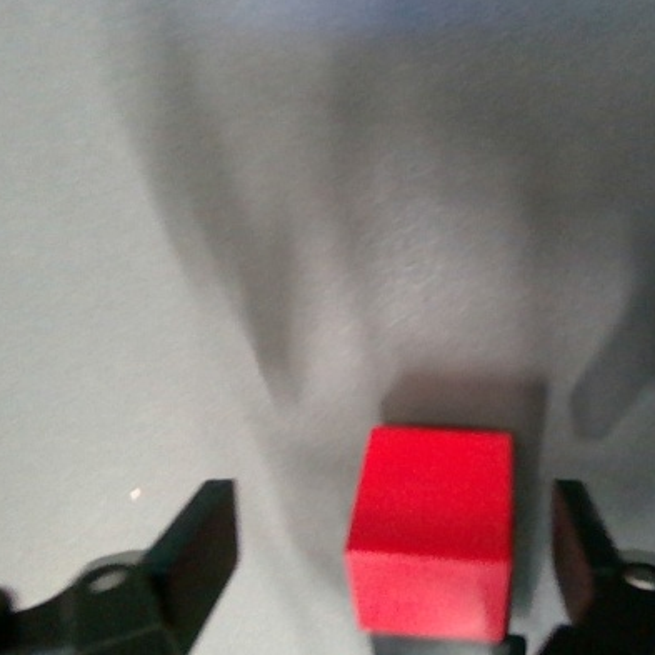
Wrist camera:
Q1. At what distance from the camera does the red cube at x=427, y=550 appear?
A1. 133 millimetres

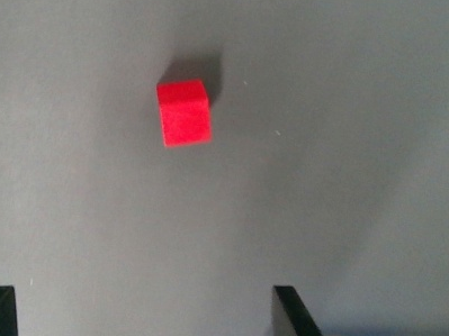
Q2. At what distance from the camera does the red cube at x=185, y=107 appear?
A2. 302 millimetres

